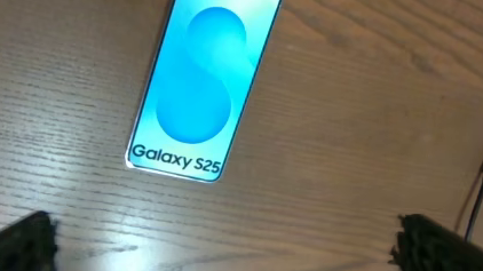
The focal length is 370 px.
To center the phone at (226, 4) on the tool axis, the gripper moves 1 millimeter right and 24 millimeters up.
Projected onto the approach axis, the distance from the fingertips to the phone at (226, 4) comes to 175 millimeters.
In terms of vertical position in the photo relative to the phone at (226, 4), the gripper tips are further down.
